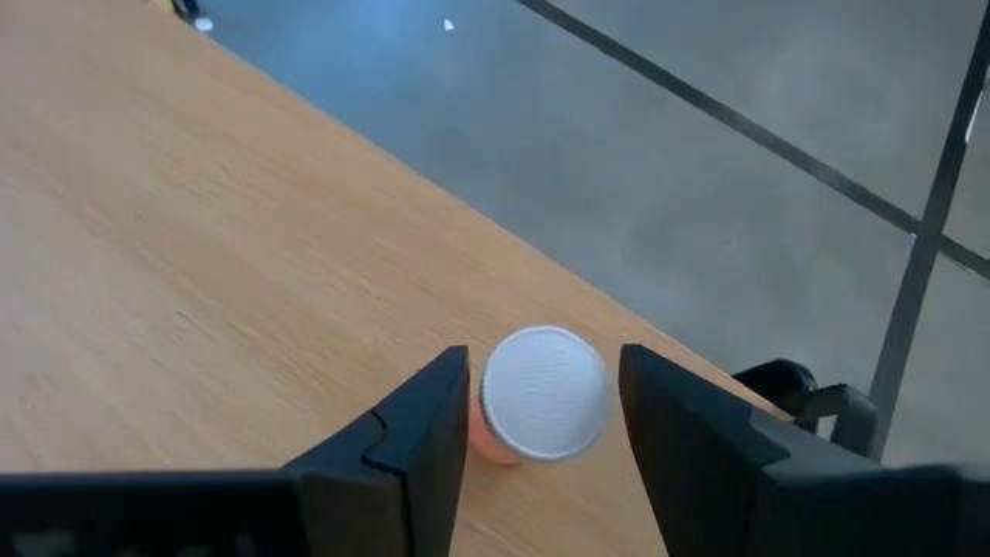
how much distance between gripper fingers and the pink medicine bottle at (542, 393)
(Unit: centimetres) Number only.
1.4
